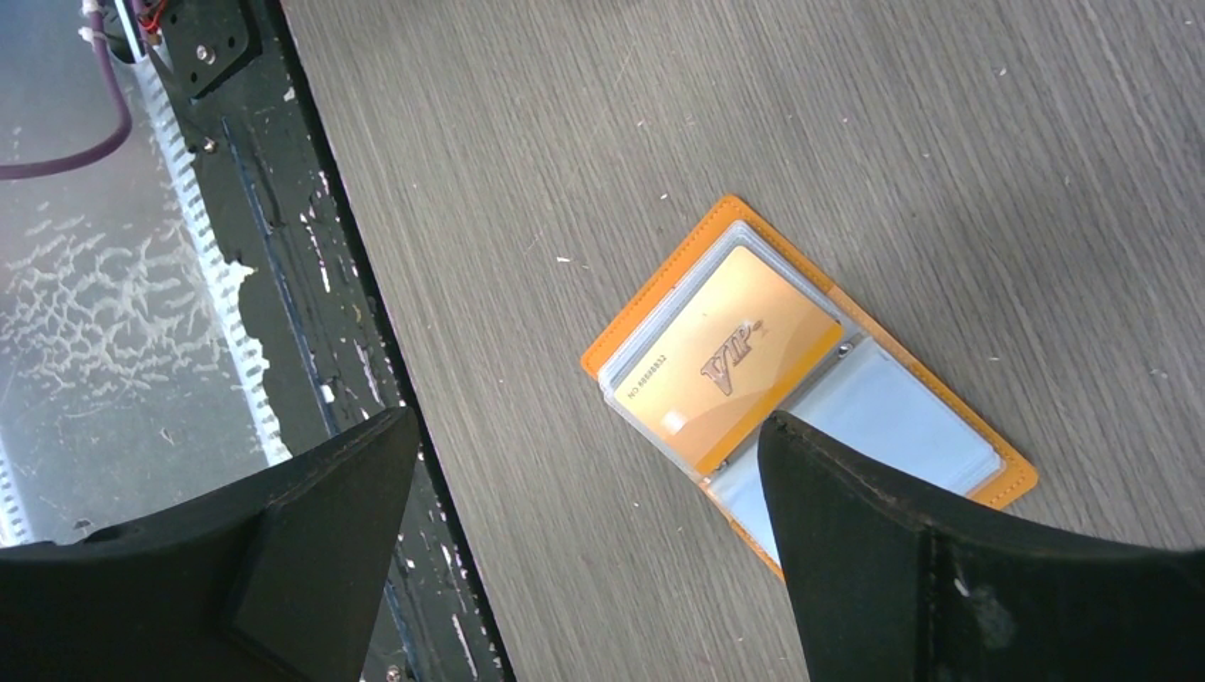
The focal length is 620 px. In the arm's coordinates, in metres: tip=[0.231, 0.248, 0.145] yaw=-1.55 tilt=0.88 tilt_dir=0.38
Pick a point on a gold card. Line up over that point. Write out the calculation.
Gold card: at (750, 334)
Going straight down, the gripper lands at: (698, 373)
Error right in the image ≈ 0.020 m
Error up in the image ≈ 0.017 m
Image right, in the arm's axes = (cos(yaw), sin(yaw)) = (cos(-1.55), sin(-1.55)) = (0.021, -1.000)
Image up, in the arm's axes = (-sin(yaw), cos(yaw)) = (1.000, 0.021)
Move = error right * image right + error up * image up = 0.020 * (0.021, -1.000) + 0.017 * (1.000, 0.021) = (0.017, -0.020) m
Target = tip + move = (0.231, 0.248) + (0.017, -0.020) = (0.248, 0.228) m
Length of the move = sqrt(0.017^2 + (-0.020)^2) = 0.026 m
Lined up before moving (within 0.02 m)? 0.026 >= 0.02, so no
